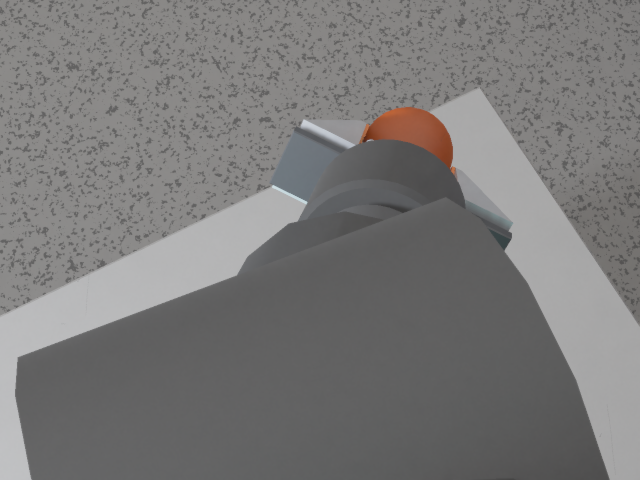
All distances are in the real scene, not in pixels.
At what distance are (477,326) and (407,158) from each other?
0.164 meters

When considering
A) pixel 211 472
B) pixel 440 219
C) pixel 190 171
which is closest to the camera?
pixel 211 472

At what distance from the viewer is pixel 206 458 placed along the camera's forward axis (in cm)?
20.8

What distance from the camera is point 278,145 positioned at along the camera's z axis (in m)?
1.465

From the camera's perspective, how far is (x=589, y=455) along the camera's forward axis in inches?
8.50

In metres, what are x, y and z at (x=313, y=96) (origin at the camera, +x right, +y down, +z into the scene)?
(-0.009, -0.199, 1.494)

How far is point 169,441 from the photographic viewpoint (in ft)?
0.688

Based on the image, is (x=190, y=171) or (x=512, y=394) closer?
(x=512, y=394)

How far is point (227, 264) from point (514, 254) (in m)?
0.196

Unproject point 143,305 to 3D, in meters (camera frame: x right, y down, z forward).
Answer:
(-0.118, 0.044, 0.721)

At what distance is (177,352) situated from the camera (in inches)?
8.81

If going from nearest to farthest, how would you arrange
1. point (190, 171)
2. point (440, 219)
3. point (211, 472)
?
1. point (211, 472)
2. point (440, 219)
3. point (190, 171)

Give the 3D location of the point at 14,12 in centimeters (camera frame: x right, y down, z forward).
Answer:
(-43.8, -32.6, 154.4)

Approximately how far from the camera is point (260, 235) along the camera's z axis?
29.15 inches

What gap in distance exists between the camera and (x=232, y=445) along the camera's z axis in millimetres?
209

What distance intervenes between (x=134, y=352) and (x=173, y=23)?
53.73 inches

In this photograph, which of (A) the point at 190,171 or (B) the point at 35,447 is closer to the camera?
(B) the point at 35,447

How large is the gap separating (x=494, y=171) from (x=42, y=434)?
22.84 inches

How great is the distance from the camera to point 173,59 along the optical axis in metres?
1.516

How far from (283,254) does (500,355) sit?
86 millimetres

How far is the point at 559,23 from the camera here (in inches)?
60.60

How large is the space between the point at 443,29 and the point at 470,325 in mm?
1362
